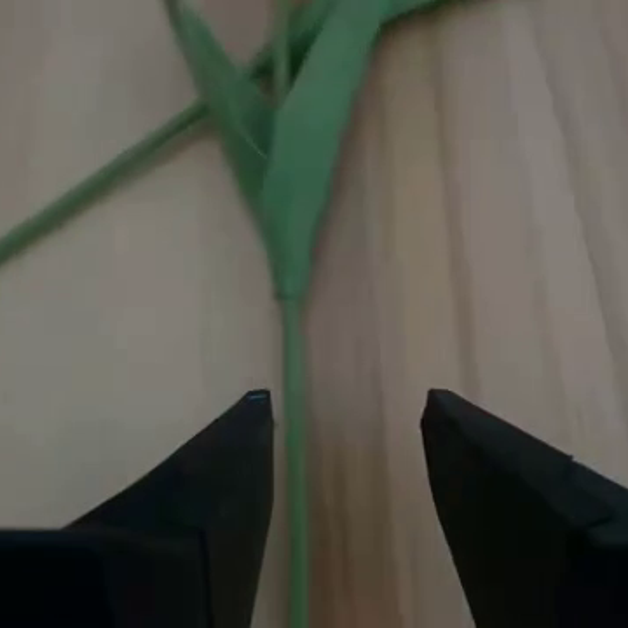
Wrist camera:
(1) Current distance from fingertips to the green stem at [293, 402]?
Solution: The green stem at [293, 402] is 3.6 cm away.
